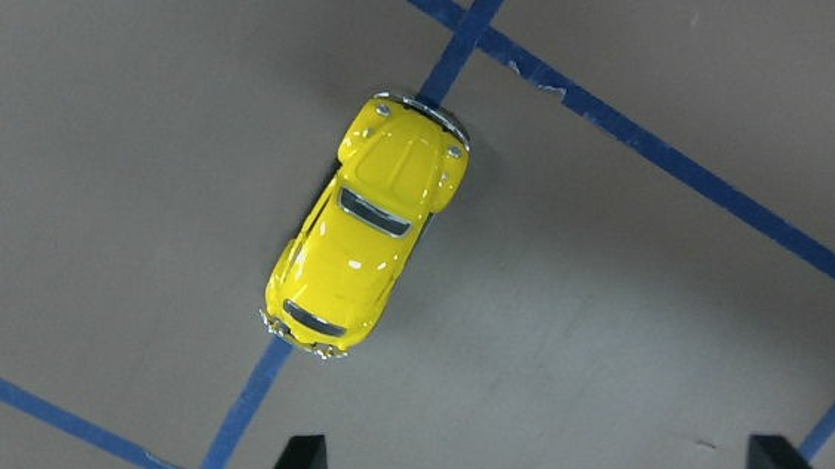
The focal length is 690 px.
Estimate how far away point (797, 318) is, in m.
0.314
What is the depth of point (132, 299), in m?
0.298
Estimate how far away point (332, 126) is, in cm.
28.3
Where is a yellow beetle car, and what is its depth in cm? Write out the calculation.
Position in the image: (368, 226)
Edges: (302, 346), (429, 107)
Apparent span = √((429 − 302)² + (346 − 107)²) = 271 px
Physical span ≈ 11.1 cm
Distance = focal length × physical span ÷ apparent span = 690 × 11.1 ÷ 271 = 28.3 cm
